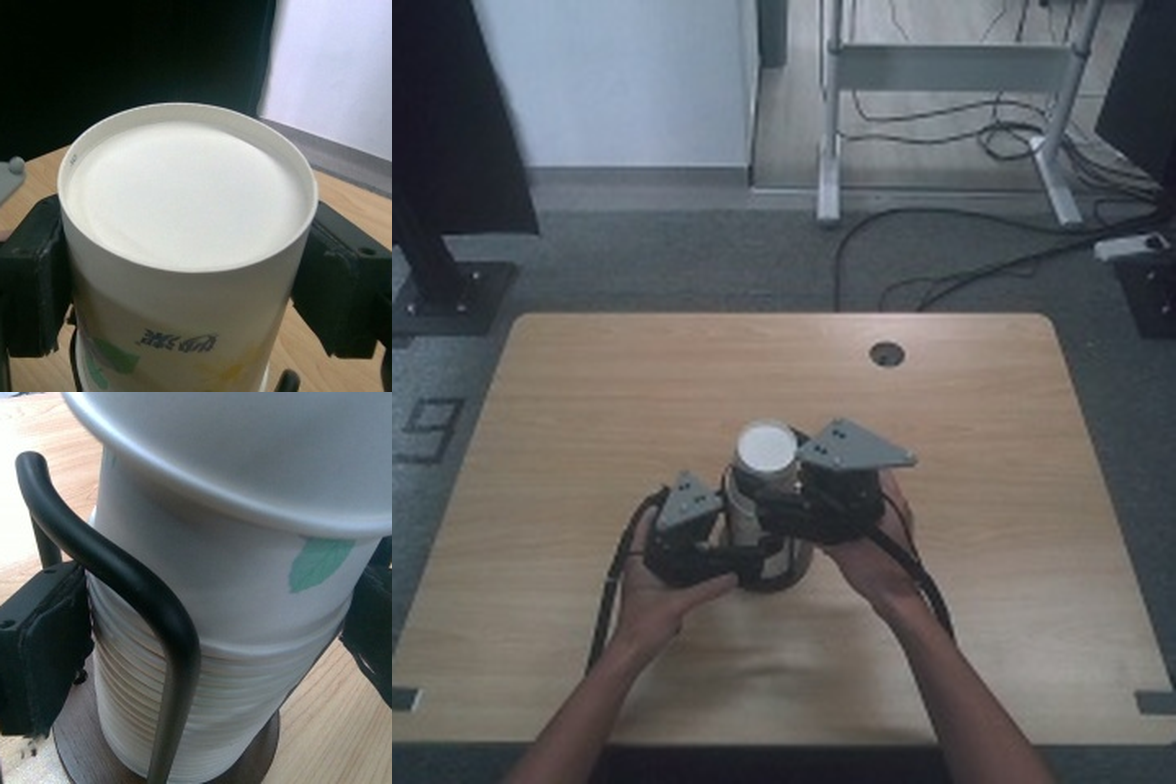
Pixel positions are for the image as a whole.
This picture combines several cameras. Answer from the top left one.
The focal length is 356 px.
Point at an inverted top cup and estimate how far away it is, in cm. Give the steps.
Position in the image: (185, 203)
Endpoints: (69, 247), (304, 247)
Size in pixels = 304 − 69 = 235 px
True size ≈ 4.7 cm
Depth = focal length × true size / size in pixels = 356 × 4.7 / 235 = 7.1 cm
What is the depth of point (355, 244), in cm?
7.3
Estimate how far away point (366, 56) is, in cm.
145.0
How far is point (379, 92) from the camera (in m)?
1.47
